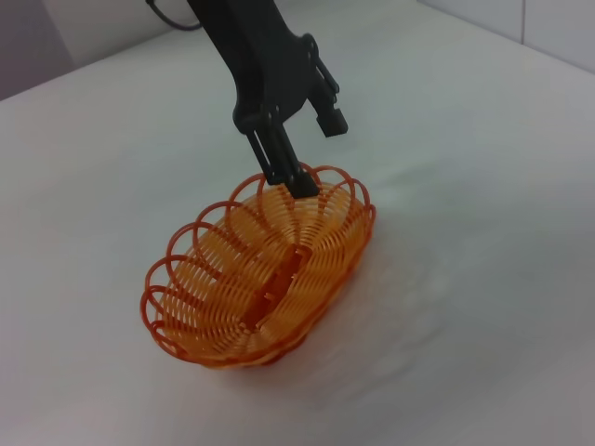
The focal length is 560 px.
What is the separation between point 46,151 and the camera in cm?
59.2

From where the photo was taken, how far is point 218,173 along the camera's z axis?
49.4 centimetres

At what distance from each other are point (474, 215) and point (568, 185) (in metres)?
0.07

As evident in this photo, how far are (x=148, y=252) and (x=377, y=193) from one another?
181 millimetres

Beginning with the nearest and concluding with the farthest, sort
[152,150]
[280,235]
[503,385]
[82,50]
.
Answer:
[503,385]
[280,235]
[152,150]
[82,50]

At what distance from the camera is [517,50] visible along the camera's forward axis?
1.759 ft

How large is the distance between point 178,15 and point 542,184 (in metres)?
0.55

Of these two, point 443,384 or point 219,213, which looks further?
point 219,213

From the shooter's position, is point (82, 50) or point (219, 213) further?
point (82, 50)

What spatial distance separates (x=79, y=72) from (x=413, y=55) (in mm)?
434

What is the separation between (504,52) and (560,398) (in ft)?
1.19

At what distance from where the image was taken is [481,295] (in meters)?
0.34

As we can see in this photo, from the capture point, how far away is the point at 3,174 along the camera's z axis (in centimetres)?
57.8

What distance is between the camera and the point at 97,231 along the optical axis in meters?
0.47

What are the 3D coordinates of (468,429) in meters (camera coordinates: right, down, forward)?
(0.081, 0.101, 0.279)

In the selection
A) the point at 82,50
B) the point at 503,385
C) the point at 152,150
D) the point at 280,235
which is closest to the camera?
the point at 503,385

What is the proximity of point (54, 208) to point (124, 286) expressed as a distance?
14.7 cm

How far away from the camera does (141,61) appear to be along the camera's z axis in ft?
2.35

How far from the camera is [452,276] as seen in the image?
13.85 inches

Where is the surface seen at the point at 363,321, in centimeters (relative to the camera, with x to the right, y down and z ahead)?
(3.6, 5.9, 34.0)

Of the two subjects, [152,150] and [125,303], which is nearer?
[125,303]

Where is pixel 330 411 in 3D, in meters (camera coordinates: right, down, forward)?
(0.014, 0.100, 0.302)

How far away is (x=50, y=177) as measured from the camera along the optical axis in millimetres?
550
